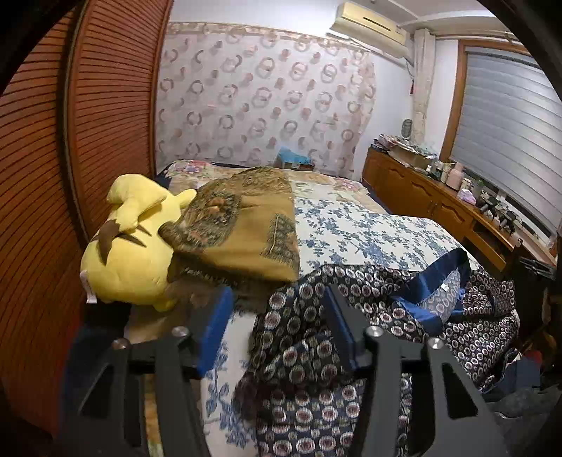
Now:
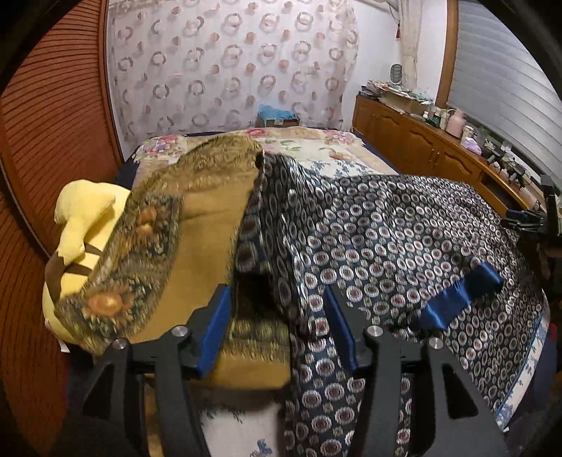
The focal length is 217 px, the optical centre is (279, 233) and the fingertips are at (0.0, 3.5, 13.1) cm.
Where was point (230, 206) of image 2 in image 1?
[271, 204]
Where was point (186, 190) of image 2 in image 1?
[240, 193]
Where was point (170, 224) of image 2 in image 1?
[232, 208]
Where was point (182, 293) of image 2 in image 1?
[240, 239]
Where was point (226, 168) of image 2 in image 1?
[265, 186]
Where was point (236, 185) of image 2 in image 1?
[273, 196]
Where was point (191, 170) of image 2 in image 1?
[242, 184]
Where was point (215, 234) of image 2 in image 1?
[262, 215]
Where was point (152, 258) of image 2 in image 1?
[219, 224]
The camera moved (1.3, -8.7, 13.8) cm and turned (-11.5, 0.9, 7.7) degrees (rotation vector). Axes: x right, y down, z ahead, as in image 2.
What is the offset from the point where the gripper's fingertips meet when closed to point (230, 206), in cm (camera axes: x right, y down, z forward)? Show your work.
Match in image 1: (271, 204)
Lens distortion: small
Without the rotation = (271, 204) rotated by (11.5, -0.9, -7.7) degrees = (260, 160)
Shift in y = 160 - 206 = -46 px
Pixels from centre = 160 - 233 = -73 px
Depth = (focal length × move down - pixels from centre × move ahead) / shift = (217 × (-8.7) - (-73) × 13.8) / (-46) = (-1887.9 - (-1007.4)) / (-46) = -880.5 / (-46) = 19.1 cm
Right of the camera ≈ -4.4 cm
Down from the camera ≈ -2.5 cm
Offset = (right, down, depth) - fingertips = (-4.4, -2.5, 19.1) - (0.0, 3.5, 13.1) = (-4.4, -6.0, 6.0) cm
Between the fingers? no
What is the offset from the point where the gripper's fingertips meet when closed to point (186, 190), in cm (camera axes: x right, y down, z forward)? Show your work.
Match in image 1: (240, 193)
Lens distortion: too large to triangulate
Depth by eye ≈ 21.5 cm
Right of the camera ≈ -10.0 cm
Down from the camera ≈ -4.7 cm
Offset = (right, down, depth) - fingertips = (-10.0, -4.7, 21.5) - (0.0, 3.5, 13.1) = (-10.0, -8.2, 8.4) cm
Between the fingers? no
